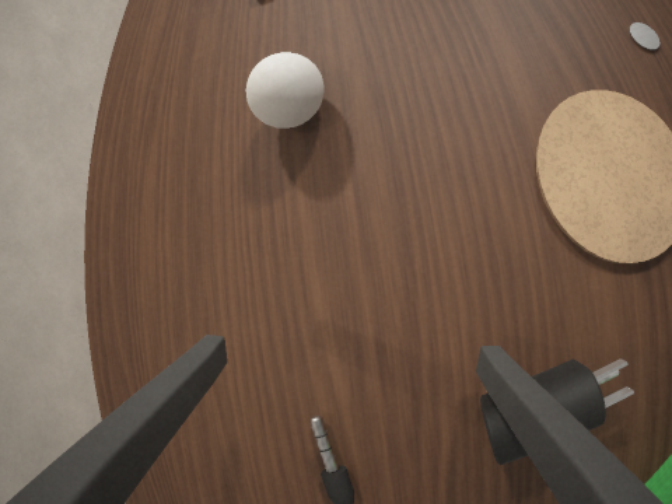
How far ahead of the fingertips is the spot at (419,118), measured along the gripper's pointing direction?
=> 0.058 metres
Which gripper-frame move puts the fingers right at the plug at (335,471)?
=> left by 0.009 metres / down by 0.069 metres / forward by 0.006 metres
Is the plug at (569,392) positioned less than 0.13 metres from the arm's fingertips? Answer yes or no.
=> yes
